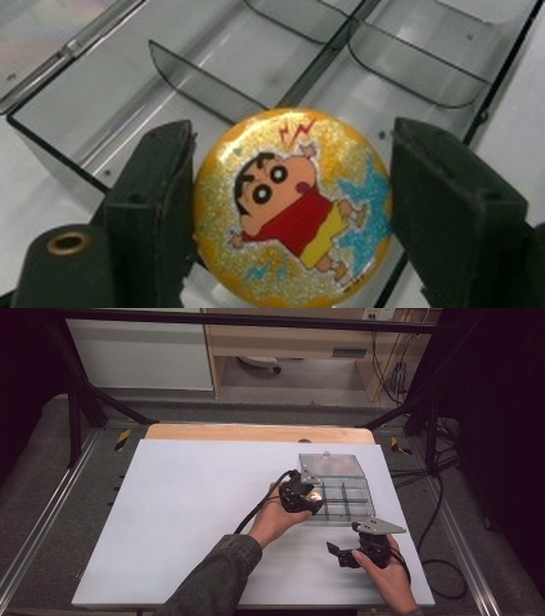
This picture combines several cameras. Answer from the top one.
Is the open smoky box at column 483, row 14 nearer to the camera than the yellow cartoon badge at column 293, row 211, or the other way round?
The yellow cartoon badge.
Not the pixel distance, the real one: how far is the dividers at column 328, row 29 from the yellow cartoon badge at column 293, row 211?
~13.6 centimetres.
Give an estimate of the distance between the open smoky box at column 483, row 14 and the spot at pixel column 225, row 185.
~19.3 centimetres.
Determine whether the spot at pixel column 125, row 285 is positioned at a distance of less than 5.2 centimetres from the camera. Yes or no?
No.
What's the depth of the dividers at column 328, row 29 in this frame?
~20.7 centimetres.
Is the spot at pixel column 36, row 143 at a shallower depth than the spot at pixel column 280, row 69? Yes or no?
Yes.
